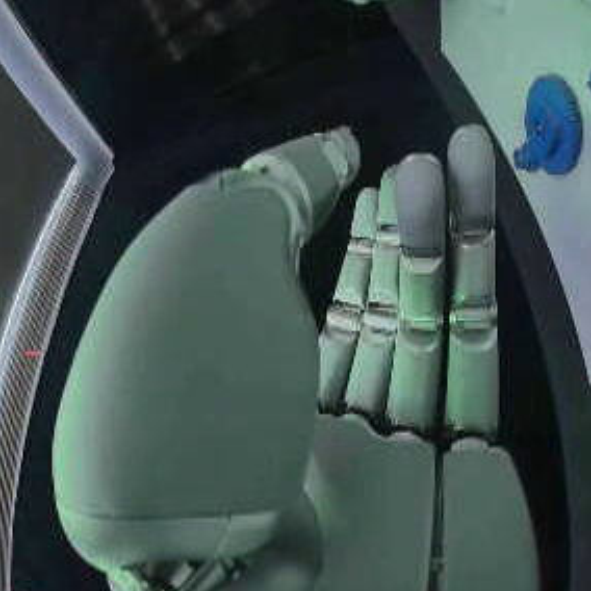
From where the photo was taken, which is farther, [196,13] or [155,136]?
[155,136]

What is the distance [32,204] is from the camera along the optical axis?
982 mm

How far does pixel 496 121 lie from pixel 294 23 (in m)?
1.069

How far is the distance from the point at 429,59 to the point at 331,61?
29.45 inches

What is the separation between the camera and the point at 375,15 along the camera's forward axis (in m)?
0.889

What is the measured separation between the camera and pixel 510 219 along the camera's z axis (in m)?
0.262

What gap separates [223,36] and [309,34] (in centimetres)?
38.4

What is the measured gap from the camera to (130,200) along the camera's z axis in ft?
3.958

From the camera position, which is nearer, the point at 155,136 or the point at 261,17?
the point at 261,17

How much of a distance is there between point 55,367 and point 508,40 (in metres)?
1.736

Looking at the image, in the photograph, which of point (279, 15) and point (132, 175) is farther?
point (132, 175)

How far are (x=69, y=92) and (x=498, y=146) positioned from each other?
5.956 feet

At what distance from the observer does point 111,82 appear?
1103 mm

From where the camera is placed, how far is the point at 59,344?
44.13 inches

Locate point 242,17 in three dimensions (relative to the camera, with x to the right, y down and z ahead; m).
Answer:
(-0.222, -0.940, 0.930)

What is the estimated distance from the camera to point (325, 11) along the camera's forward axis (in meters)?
0.898

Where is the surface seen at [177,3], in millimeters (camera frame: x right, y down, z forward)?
(-511, -1002, 865)

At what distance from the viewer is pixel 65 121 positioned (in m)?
1.045

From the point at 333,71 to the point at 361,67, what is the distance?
11.1cm

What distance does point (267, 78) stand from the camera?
1.092m

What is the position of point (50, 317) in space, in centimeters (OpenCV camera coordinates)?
(-127.8, 13.7, 113.7)
